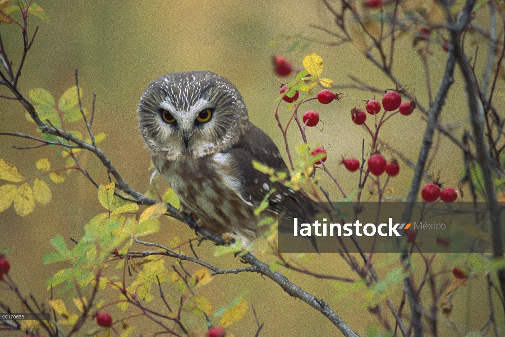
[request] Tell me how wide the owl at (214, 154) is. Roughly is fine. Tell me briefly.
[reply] Approximately 3 in.
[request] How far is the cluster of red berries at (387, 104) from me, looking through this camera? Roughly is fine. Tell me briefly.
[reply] About 18 in from the camera.
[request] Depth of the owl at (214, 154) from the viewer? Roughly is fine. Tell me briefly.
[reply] Roughly 23 in from the viewpoint.
